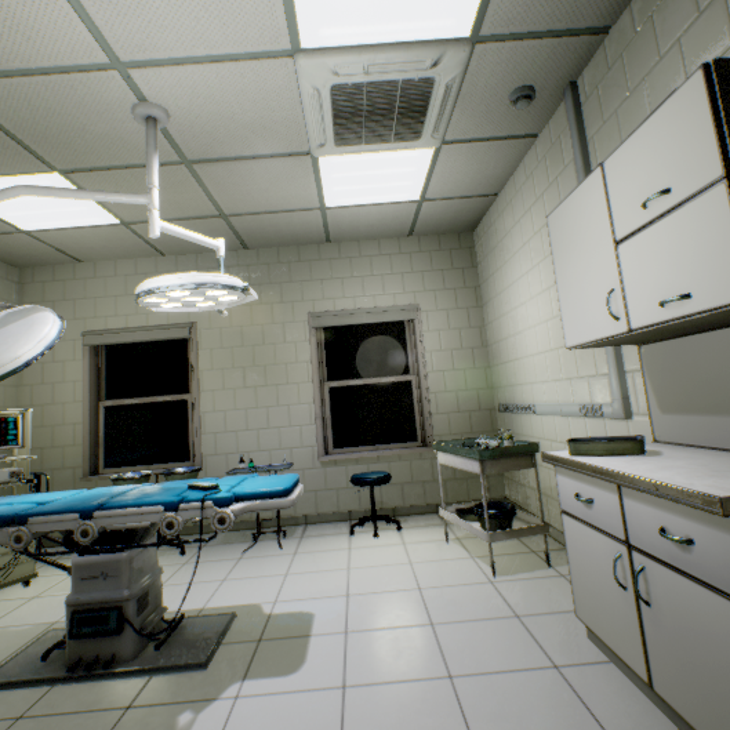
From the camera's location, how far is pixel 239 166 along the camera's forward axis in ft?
11.5

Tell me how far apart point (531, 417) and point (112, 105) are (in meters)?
4.09

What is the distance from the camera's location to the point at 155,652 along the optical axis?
251 centimetres

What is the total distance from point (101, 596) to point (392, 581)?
1.88 m

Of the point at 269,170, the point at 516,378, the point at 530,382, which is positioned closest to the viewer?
the point at 269,170

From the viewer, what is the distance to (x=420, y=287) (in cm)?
537

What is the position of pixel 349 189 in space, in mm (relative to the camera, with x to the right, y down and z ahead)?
(-144, -1652, 4060)

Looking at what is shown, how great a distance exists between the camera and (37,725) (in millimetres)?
2032

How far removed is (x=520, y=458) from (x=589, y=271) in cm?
168

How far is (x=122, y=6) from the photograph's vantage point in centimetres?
203

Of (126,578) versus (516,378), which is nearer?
(126,578)

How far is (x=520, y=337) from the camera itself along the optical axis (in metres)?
4.26

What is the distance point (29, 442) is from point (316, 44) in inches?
161

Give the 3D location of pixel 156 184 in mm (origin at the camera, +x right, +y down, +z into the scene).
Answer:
(-1327, -1157, 2735)

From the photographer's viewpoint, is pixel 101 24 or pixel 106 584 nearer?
pixel 101 24

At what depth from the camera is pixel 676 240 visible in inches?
63.3

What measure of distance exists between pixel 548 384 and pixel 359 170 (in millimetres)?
2436

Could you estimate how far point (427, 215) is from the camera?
482 cm

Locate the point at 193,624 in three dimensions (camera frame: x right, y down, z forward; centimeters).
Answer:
(-106, 160, 280)

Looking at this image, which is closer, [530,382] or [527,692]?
[527,692]

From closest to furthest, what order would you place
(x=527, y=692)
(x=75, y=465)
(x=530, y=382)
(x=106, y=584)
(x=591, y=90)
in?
1. (x=527, y=692)
2. (x=106, y=584)
3. (x=591, y=90)
4. (x=530, y=382)
5. (x=75, y=465)

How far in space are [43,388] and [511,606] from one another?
540 cm

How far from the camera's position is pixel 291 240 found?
5185 millimetres
